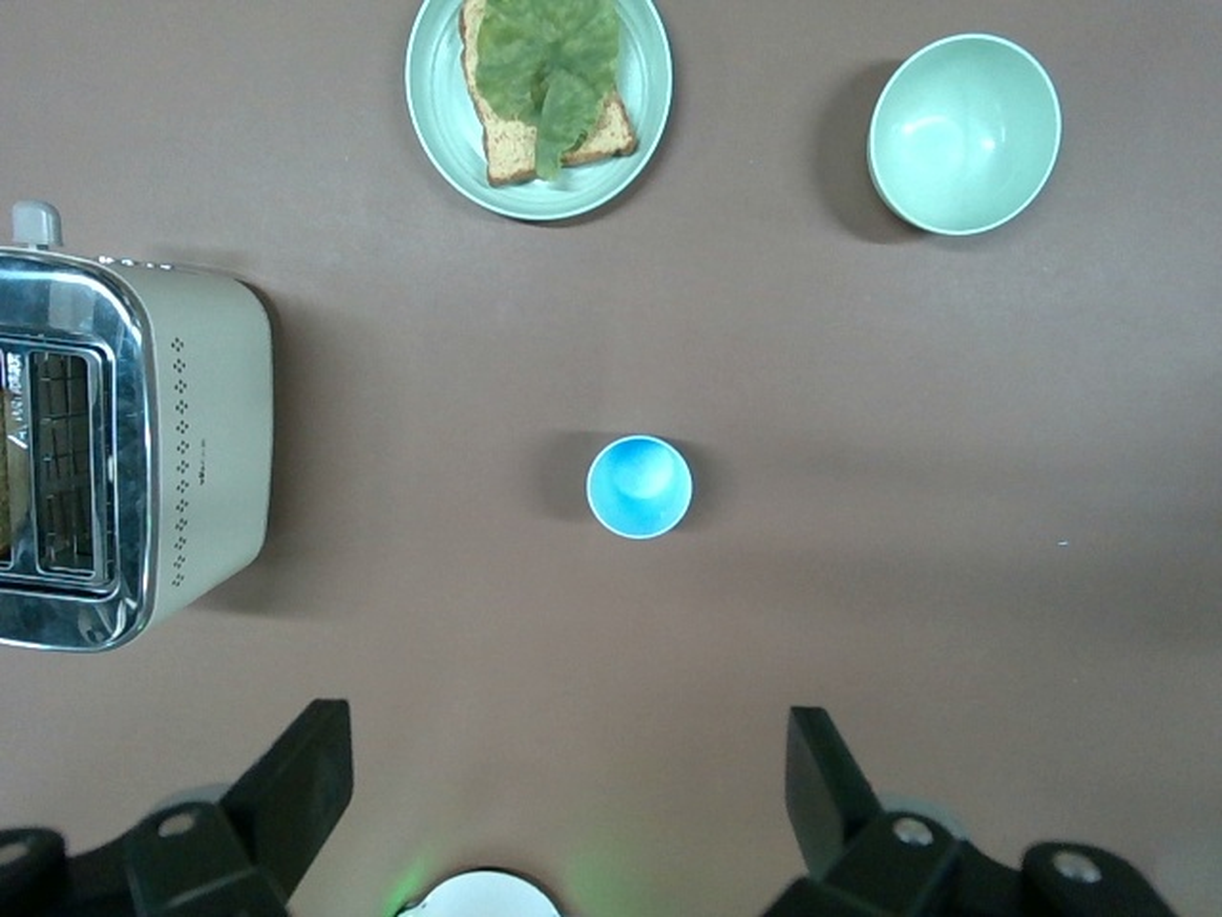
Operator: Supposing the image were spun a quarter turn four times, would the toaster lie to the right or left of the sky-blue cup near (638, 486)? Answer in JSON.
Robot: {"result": "left"}
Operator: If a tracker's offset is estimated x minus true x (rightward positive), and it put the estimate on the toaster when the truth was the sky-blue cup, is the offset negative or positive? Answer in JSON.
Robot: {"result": "negative"}
